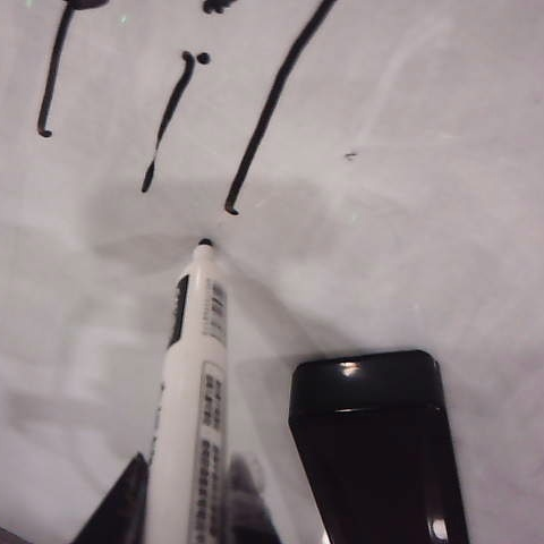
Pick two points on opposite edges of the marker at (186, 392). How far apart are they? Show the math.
Actual size ~ 1.4 cm
Endpoints: (161, 390), (226, 396)
Size in the image = sqrt((226 - 161)**2 + (396 - 390)**2) = 65 px
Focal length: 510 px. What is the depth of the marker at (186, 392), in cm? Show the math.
Depth = focal length * actual size / size in the image = 510 * 1.4 / 65 = 11.0 cm
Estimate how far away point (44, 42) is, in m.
0.150
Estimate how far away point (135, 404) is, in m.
0.218
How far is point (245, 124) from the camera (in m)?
0.149
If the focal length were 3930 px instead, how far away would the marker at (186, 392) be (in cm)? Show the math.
Depth = focal length * actual size / size in the image = 3930 * 1.4 / 65 = 84.6 cm
